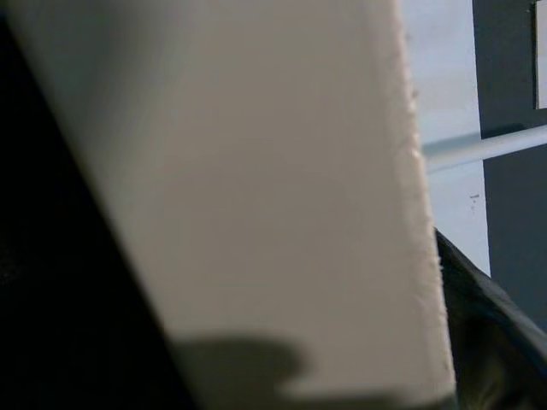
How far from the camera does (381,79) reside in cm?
4.6

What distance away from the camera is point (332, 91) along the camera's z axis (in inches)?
1.85

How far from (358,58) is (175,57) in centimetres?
2.4

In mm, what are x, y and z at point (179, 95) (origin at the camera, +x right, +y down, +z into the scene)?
(-13, -14, 47)

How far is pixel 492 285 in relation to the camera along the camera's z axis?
6.7cm

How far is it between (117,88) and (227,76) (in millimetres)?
15

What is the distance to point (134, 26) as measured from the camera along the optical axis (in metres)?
0.04

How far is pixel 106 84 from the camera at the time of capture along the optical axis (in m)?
0.05

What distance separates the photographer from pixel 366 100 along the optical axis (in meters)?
0.05

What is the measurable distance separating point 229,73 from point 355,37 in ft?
0.06

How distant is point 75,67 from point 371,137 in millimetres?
43

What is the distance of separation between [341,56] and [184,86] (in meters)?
0.02

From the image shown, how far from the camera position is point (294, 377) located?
66 millimetres

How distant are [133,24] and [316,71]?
0.02 metres

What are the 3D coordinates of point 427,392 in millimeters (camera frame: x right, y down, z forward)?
(28, 35, 62)

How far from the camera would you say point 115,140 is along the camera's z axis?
0.168ft

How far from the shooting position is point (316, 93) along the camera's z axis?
0.05m

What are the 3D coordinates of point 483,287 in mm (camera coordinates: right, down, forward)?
(40, 17, 66)
